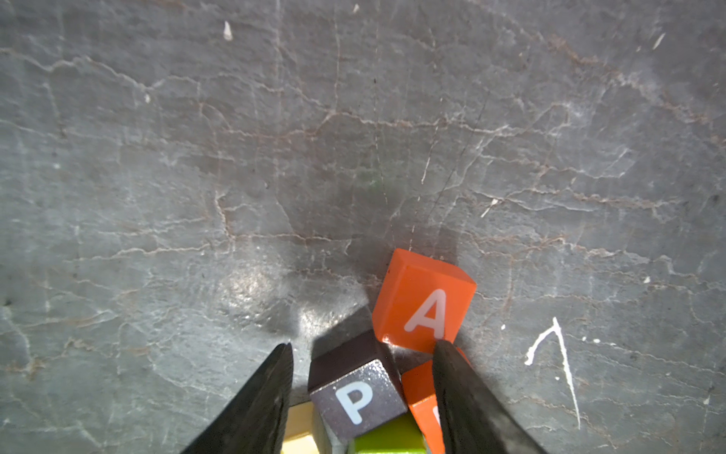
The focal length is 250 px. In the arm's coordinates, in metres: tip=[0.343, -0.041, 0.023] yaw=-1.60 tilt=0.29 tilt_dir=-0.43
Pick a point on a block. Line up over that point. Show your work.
Block: at (354, 380)
Spot straight below the gripper: (362, 357)
Offset right in the picture ≈ -0.003 m
Offset up in the picture ≈ -0.008 m
Picture right, in the arm's axes = (cos(yaw), sin(yaw)) = (cos(-1.60), sin(-1.60)) = (-0.029, -1.000)
Picture up, in the arm's axes = (-sin(yaw), cos(yaw)) = (1.000, -0.029)
Move = offset right × picture right + offset up × picture up = -0.003 × (-0.029, -1.000) + (-0.008) × (1.000, -0.029) = (-0.008, 0.003) m
Goal = tip + move = (0.343, -0.041) + (-0.008, 0.003) = (0.335, -0.038) m
Length of the move = √((-0.008)² + 0.003²) = 0.009 m
Lined up before moving (within 0.02 m)? 0.009 < 0.02, so yes
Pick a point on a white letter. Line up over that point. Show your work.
White letter: at (351, 407)
Spot straight below the gripper: (362, 357)
Offset right in the picture ≈ -0.004 m
Offset up in the picture ≈ -0.020 m
Picture right, in the arm's axes = (cos(yaw), sin(yaw)) = (cos(-1.60), sin(-1.60)) = (-0.029, -1.000)
Picture up, in the arm's axes = (-sin(yaw), cos(yaw)) = (1.000, -0.029)
Move = offset right × picture right + offset up × picture up = -0.004 × (-0.029, -1.000) + (-0.020) × (1.000, -0.029) = (-0.020, 0.005) m
Goal = tip + move = (0.343, -0.041) + (-0.020, 0.005) = (0.323, -0.036) m
Length of the move = √((-0.020)² + 0.005²) = 0.021 m
Lined up before moving (within 0.02 m)? 0.021 ≥ 0.02, so no
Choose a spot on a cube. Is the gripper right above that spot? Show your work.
Cube: at (397, 437)
Spot straight below the gripper: (362, 357)
Offset right in the picture ≈ 0.015 m
Offset up in the picture ≈ -0.039 m
Picture right, in the arm's axes = (cos(yaw), sin(yaw)) = (cos(-1.60), sin(-1.60)) = (-0.029, -1.000)
Picture up, in the arm's axes = (-sin(yaw), cos(yaw)) = (1.000, -0.029)
Move = offset right × picture right + offset up × picture up = 0.015 × (-0.029, -1.000) + (-0.039) × (1.000, -0.029) = (-0.039, -0.014) m
Goal = tip + move = (0.343, -0.041) + (-0.039, -0.014) = (0.304, -0.055) m
Length of the move = √((-0.039)² + (-0.014)²) = 0.041 m
Lined up (within 0.02 m)? 0.041 ≥ 0.02, so no
